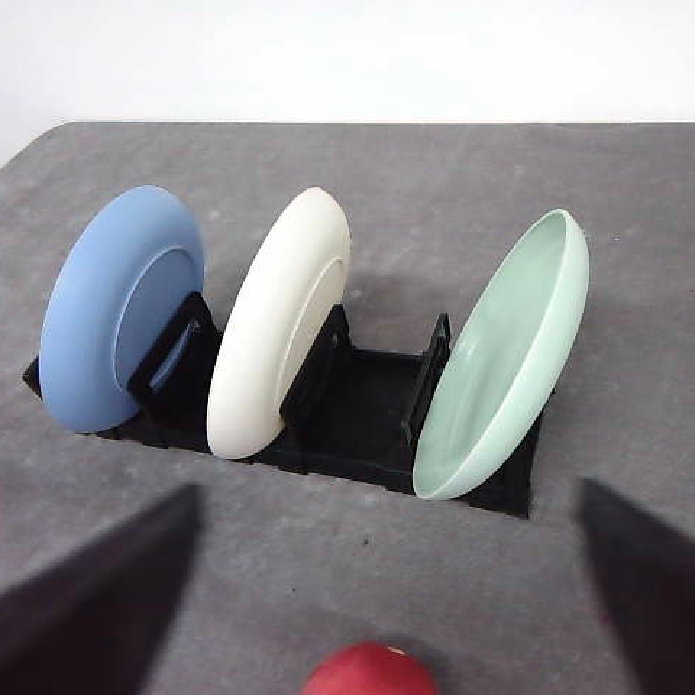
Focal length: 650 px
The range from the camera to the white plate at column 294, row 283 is 396 mm.
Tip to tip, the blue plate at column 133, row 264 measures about 183 mm.
